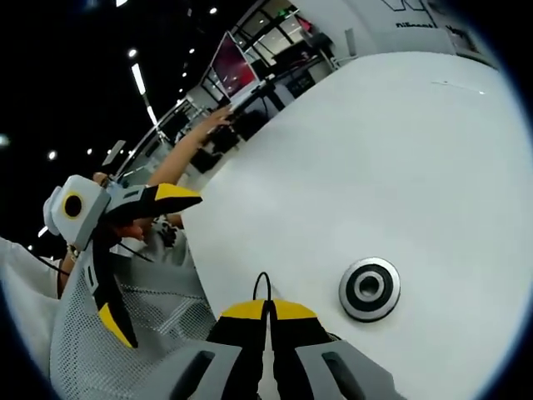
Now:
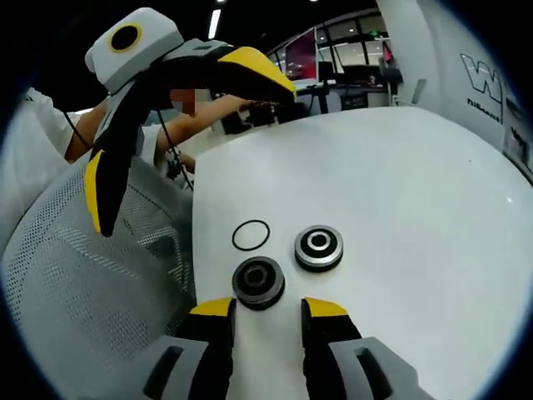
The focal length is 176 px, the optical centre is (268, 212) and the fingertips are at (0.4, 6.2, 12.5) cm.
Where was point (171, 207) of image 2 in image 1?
[178, 287]
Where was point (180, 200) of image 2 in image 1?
[183, 276]
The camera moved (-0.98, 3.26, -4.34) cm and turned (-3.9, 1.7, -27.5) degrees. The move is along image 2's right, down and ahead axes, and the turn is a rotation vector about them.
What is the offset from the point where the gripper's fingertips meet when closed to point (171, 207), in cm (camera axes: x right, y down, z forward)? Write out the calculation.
Same point in image 1: (178, 287)
Lens distortion: too large to triangulate
Estimated depth ≈ 24.8 cm
Right of the camera ≈ -15.2 cm
Down from the camera ≈ -0.7 cm
Offset = (right, down, depth) - fingertips = (-15.2, -0.7, 24.8) - (0.4, 6.2, 12.5) = (-15.6, -6.9, 12.3) cm
Between the fingers? no
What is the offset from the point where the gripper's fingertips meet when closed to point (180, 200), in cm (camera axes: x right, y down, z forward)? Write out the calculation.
Same point in image 1: (183, 276)
Lens distortion: too large to triangulate
Estimated depth ≈ 27.7 cm
Right of the camera ≈ -15.3 cm
Down from the camera ≈ -2.0 cm
Offset = (right, down, depth) - fingertips = (-15.3, -2.0, 27.7) - (0.4, 6.2, 12.5) = (-15.7, -8.2, 15.2) cm
Between the fingers? no
